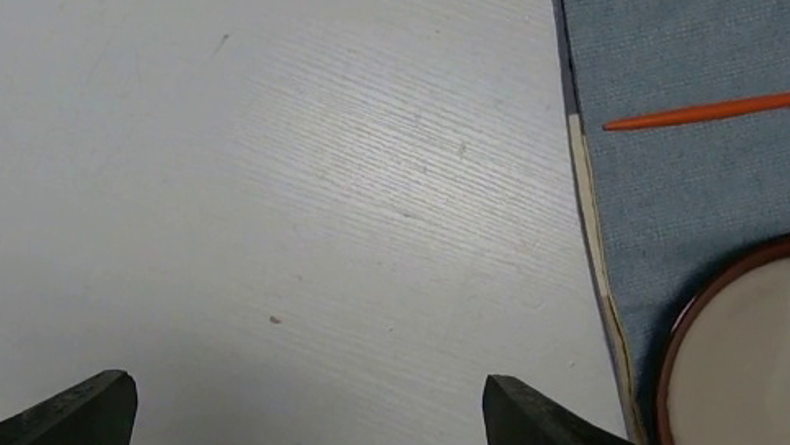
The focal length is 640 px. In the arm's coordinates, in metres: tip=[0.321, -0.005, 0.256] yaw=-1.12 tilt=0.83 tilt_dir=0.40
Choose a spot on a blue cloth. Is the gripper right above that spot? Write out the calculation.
Blue cloth: at (746, 7)
Going straight down, the gripper lands at: (302, 320)
Error right in the picture ≈ 0.262 m
Error up in the picture ≈ 0.189 m
Picture right, in the arm's axes = (cos(yaw), sin(yaw)) = (cos(-1.12), sin(-1.12)) = (0.436, -0.900)
Picture up, in the arm's axes = (-sin(yaw), cos(yaw)) = (0.900, 0.436)
Move = error right × picture right + error up × picture up = 0.262 × (0.436, -0.900) + 0.189 × (0.900, 0.436) = (0.284, -0.153) m
Goal = tip + move = (0.321, -0.005) + (0.284, -0.153) = (0.605, -0.158) m
Length of the move = √(0.284² + (-0.153)²) = 0.323 m
Lined up (within 0.02 m)? 0.323 ≥ 0.02, so no
